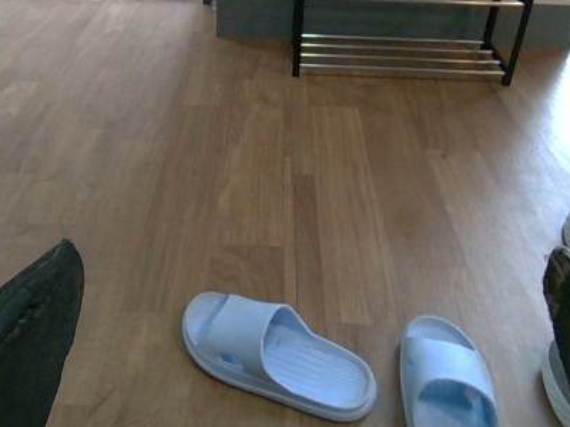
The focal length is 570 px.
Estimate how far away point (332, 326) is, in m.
0.692
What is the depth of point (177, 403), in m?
0.607
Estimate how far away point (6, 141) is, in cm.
104.3
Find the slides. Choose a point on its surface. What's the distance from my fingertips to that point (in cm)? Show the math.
Where the fingertips would meet: at (307, 262), depth ≈ 10.2 cm
Slides: at (278, 356), depth ≈ 64.1 cm
Ahead = object depth - fingertip depth = 64.1 - 10.2 = 53.9 cm
Right of the fingertips ≈ 1.4 cm
Down from the fingertips ≈ 22.0 cm
Distance = √(ahead² + right² + down²) = √(53.9² + 1.4² + 22.0²) = 58.2 cm
